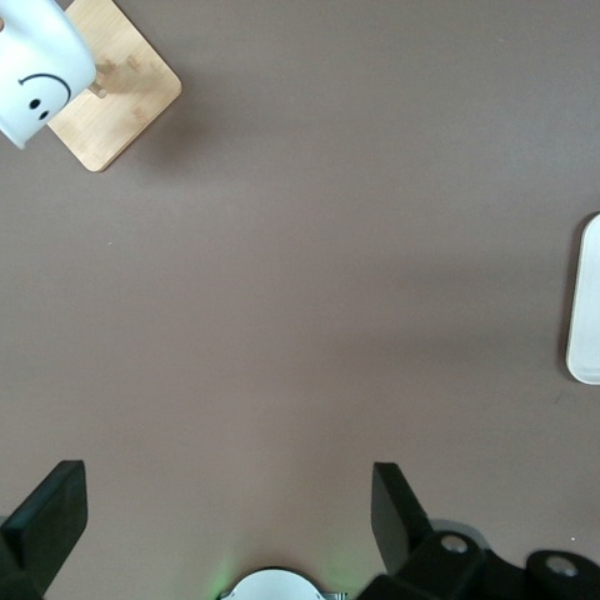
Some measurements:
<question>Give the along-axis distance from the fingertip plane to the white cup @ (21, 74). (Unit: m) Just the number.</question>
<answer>0.186</answer>
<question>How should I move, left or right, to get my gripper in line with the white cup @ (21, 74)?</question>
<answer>left</answer>
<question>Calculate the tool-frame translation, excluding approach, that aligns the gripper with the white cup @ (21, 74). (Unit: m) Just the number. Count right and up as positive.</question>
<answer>[-0.155, 0.206]</answer>
